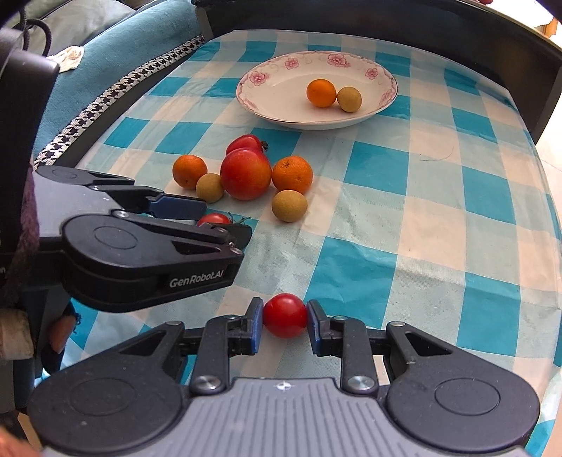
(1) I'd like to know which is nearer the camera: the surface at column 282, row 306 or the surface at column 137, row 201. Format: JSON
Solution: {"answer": "surface at column 282, row 306"}
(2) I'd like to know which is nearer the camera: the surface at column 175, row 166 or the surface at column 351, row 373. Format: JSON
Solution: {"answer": "surface at column 351, row 373"}
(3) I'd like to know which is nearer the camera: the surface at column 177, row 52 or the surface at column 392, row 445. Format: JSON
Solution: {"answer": "surface at column 392, row 445"}
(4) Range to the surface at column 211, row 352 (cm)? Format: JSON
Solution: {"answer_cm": 7.1}
